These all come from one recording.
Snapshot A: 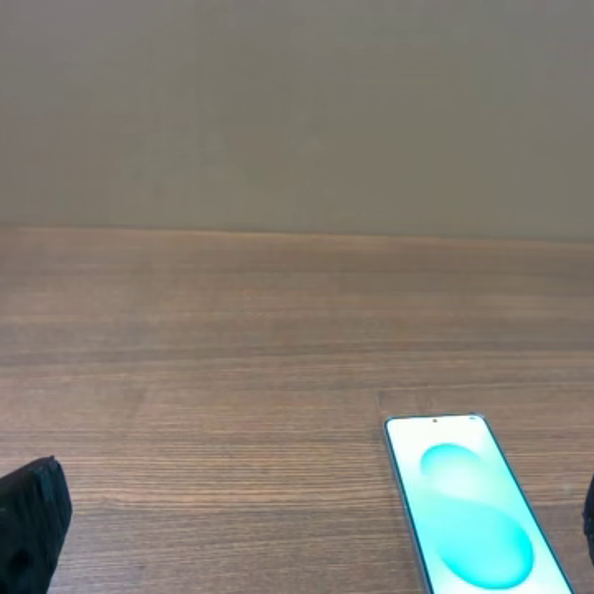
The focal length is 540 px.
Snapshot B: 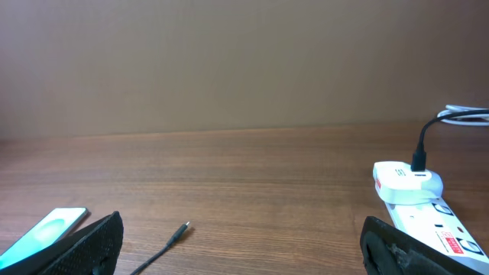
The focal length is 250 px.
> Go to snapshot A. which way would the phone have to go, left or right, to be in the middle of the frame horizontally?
left
